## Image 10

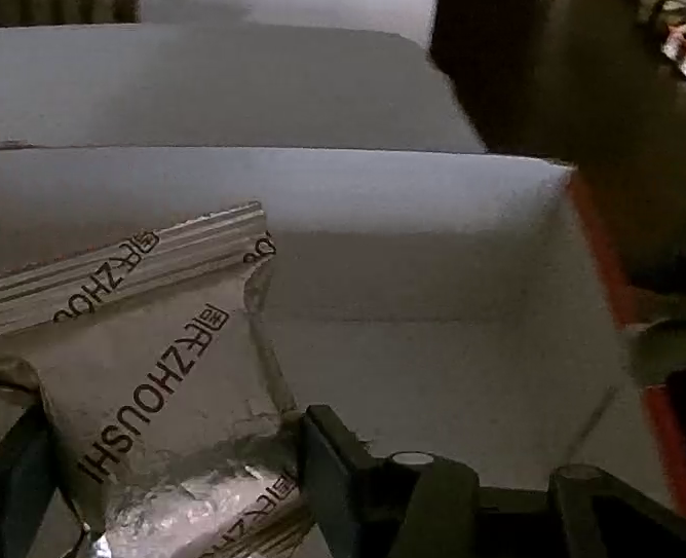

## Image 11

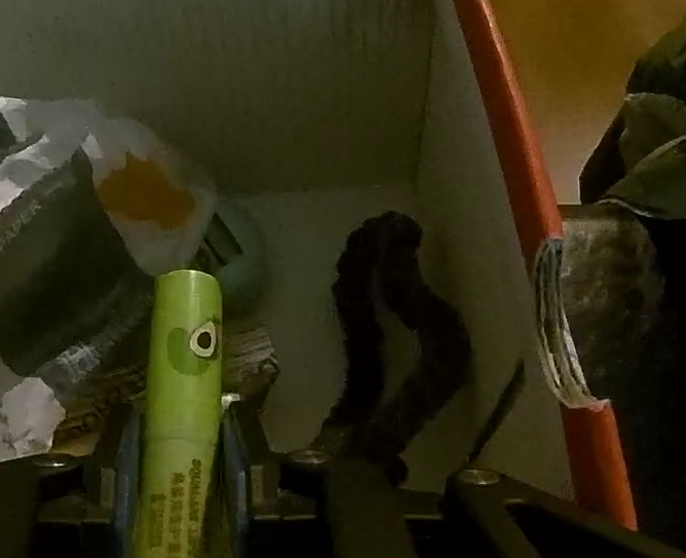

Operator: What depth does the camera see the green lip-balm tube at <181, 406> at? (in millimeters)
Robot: Roughly 137 mm from the viewpoint.
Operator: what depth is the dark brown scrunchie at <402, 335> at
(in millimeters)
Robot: I'd estimate 207 mm.
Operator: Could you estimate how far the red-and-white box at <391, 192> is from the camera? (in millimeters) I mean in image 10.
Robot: Close to 345 mm.
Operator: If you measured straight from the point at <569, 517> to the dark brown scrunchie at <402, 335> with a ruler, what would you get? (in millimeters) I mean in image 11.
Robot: The distance is about 121 mm.
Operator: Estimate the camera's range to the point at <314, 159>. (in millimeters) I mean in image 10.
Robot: It's about 328 mm away.
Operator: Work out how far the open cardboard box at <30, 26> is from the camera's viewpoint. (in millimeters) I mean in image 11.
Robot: It's about 181 mm away.
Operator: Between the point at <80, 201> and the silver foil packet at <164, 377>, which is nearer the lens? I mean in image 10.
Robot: The silver foil packet at <164, 377> is nearer.
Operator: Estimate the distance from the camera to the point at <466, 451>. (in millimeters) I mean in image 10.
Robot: About 355 mm from the camera.
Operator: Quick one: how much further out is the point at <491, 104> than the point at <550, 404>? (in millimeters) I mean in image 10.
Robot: The point at <491, 104> sits 1560 mm further back.
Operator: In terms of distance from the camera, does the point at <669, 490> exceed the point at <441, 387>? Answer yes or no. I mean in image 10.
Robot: No
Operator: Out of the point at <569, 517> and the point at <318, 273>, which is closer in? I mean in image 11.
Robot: Looks like the point at <569, 517>.
